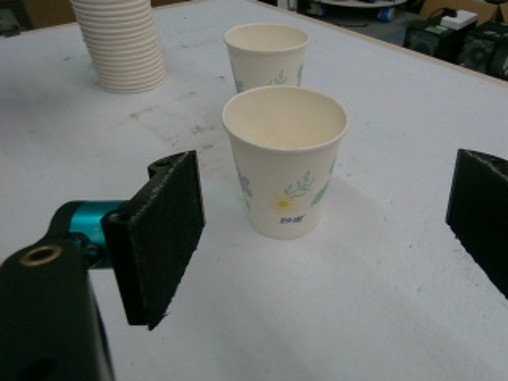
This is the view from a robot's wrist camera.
What width must the gripper clear to close on the cup seen at (284, 123) (m)? Answer in JSON. Answer: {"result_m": 0.059}
What's the real length of the cup seen at (284, 123), longest dimension (m)? Answer in JSON. Answer: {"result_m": 0.096}
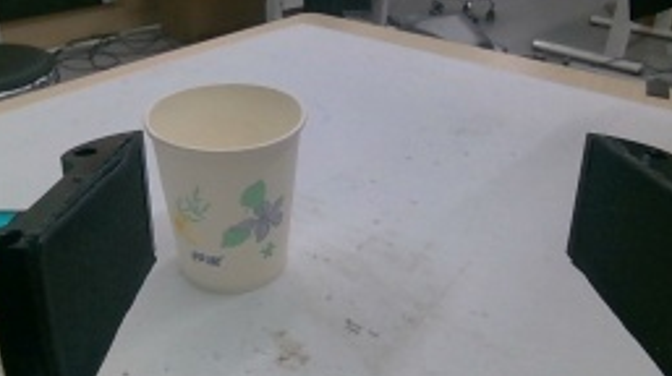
What width must the gripper clear to close on the white paper cup seen at (220, 126) (m)? Answer in JSON. Answer: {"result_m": 0.054}
What's the real length of the white paper cup seen at (220, 126), longest dimension (m)? Answer in JSON. Answer: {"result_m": 0.098}
